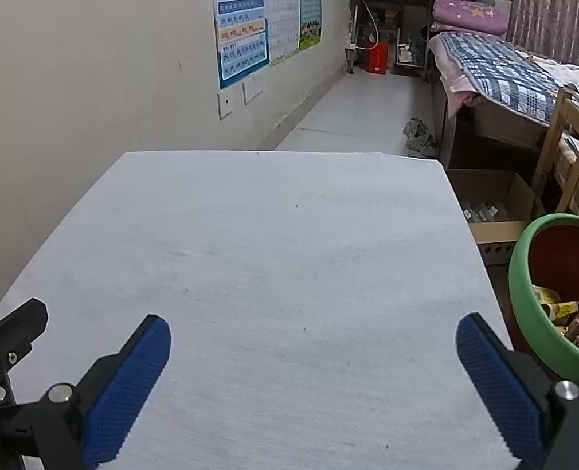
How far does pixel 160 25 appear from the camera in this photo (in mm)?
710

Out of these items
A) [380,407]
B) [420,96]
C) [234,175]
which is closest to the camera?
[380,407]

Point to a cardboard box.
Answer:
(489,208)

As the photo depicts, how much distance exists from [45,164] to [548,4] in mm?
3425

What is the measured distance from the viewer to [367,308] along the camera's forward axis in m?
0.309

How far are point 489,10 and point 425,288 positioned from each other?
2738 millimetres

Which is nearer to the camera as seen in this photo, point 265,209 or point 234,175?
point 265,209

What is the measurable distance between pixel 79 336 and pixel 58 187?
0.420 metres

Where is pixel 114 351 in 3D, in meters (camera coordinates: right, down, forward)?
(-0.157, 0.105, 0.276)

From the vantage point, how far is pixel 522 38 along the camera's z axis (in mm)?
2147

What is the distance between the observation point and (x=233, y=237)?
1.291ft

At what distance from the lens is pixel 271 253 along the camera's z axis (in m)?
0.371

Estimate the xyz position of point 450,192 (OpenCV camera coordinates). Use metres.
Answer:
(0.222, -0.058, 0.448)

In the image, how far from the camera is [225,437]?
8.70 inches

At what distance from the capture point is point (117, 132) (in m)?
0.692

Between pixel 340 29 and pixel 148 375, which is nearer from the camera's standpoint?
pixel 148 375

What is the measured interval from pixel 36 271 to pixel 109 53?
0.496 meters

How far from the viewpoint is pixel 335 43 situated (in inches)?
86.06

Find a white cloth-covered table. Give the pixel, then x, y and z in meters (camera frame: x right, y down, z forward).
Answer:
[271, 271], at (-0.018, 0.036, 0.351)

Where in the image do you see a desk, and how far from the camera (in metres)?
(386, 13), 2.447 metres
